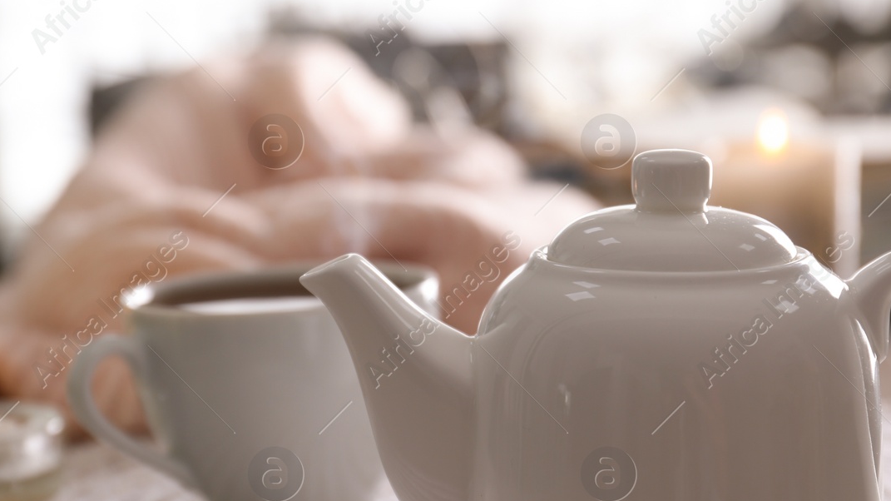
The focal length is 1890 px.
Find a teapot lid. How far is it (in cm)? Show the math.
Position in the image: (670, 224)
Edges: (566, 226), (793, 243)
Size in pixels = sqrt((793 - 566)**2 + (243 - 226)**2) = 228 px
Physical size ~ 6.3 cm
Distance = focal length * physical size / size in pixels = 1890 * 6.3 / 228 = 52.2 cm
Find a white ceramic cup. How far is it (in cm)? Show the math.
Position in the image: (247, 396)
Edges: (106, 334), (378, 457)
Size in pixels = sqrt((378 - 106)**2 + (457 - 334)**2) = 299 px
Physical size ~ 10.3 cm
Distance = focal length * physical size / size in pixels = 1890 * 10.3 / 299 = 65.1 cm
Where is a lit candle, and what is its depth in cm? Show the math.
Position in the image: (795, 188)
Edges: (732, 141), (859, 237)
Size in pixels = sqrt((859 - 732)**2 + (237 - 141)**2) = 159 px
Physical size ~ 6.8 cm
Distance = focal length * physical size / size in pixels = 1890 * 6.8 / 159 = 80.8 cm
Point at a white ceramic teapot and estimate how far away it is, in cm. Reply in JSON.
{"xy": [664, 443], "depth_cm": 50.0}
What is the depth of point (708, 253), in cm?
51.4
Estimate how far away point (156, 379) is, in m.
0.656
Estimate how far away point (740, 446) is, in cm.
50.0
